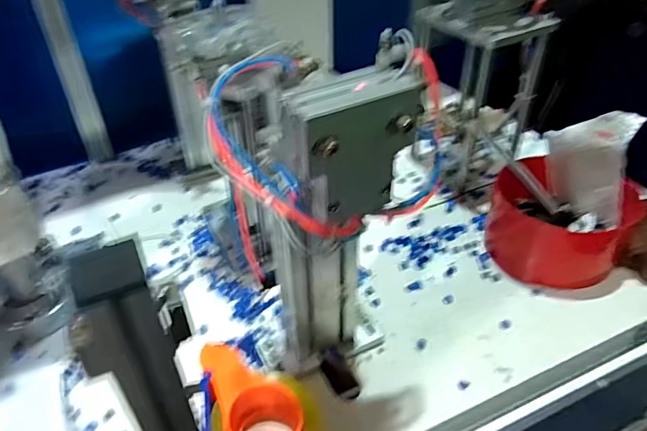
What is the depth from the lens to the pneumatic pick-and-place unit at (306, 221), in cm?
49.5
